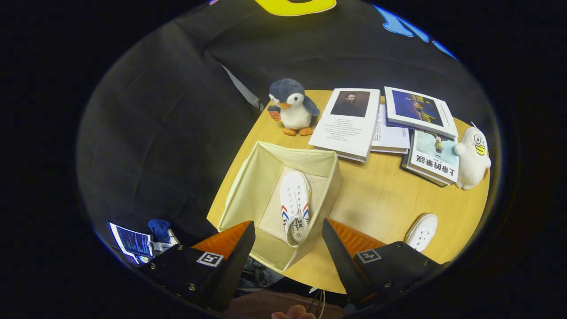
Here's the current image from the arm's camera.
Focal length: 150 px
Which one is more in the foreground, the wooden table near 376,199 or the penguin plush toy near 292,106?
a: the wooden table
b: the penguin plush toy
a
Which is further off, the surface at 279,243 or the surface at 292,146?
a: the surface at 292,146
b: the surface at 279,243
a
How far apart, point to point, are the wooden table near 376,199 and the surface at 301,241?
a: 242 mm
b: 152 mm
a
what is distance of the surface at 301,241 to the camera
a: 202 mm
b: 376 mm
a
Estimate the true distance between the penguin plush toy near 292,106 and the surface at 279,243.
a: 436 mm
b: 255 mm
a
What's the 3D distance the surface at 369,214 to the surface at 383,177?
a: 242 mm
b: 119 mm
b
Compute the depth difference, the surface at 352,186 minus the surface at 369,214.
a: 50 mm
b: 31 mm
a
Please compare the surface at 315,223 and the surface at 383,177 and say which is nearer to the camera.
a: the surface at 315,223
b: the surface at 383,177
a
